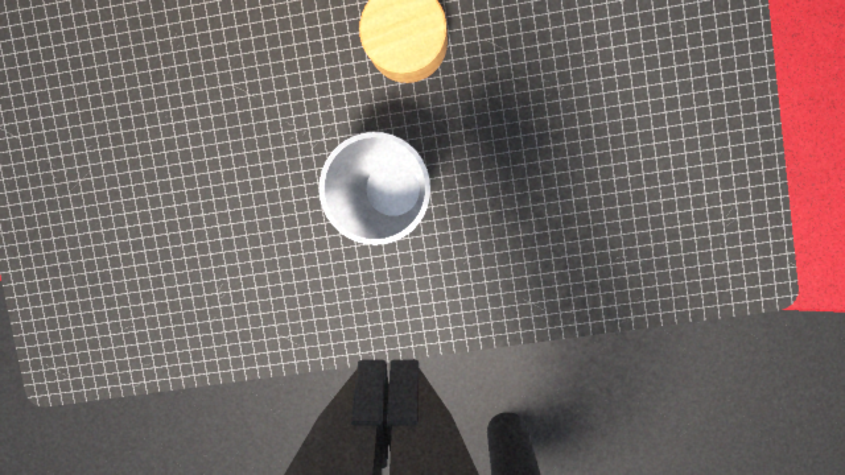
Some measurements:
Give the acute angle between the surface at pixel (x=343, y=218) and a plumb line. about 7°
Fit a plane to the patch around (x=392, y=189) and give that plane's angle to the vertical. about 90°
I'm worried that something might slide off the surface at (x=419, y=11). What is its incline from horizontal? about 0°
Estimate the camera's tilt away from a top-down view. about 6°
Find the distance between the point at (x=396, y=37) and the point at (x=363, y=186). about 0.11 m
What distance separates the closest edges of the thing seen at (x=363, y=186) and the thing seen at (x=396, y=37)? about 0.05 m
